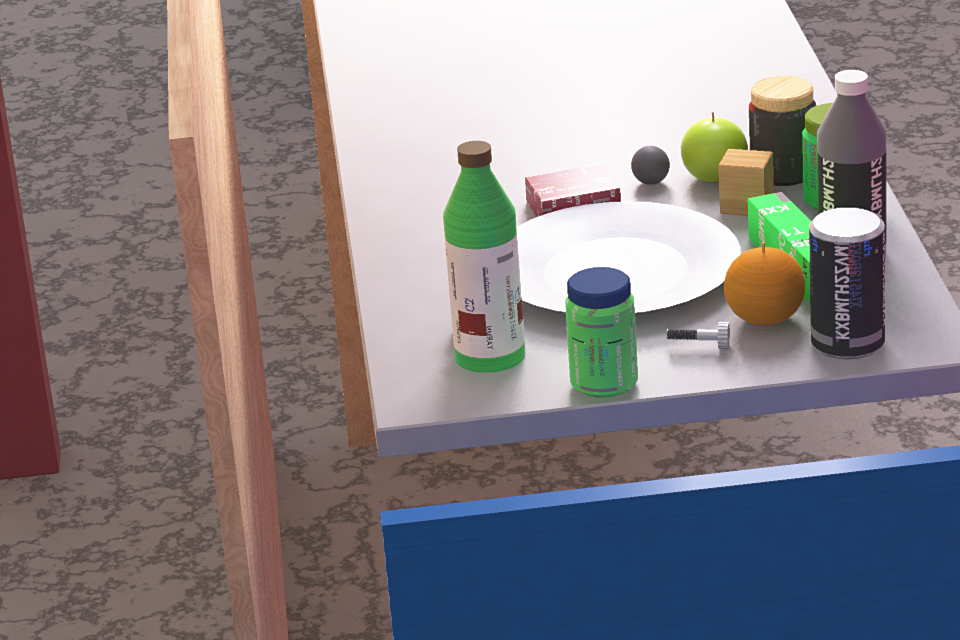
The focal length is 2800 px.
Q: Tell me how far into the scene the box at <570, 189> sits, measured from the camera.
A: 9.1 feet.
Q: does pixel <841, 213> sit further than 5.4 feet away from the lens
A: Yes.
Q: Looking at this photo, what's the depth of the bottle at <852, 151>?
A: 8.5 feet.
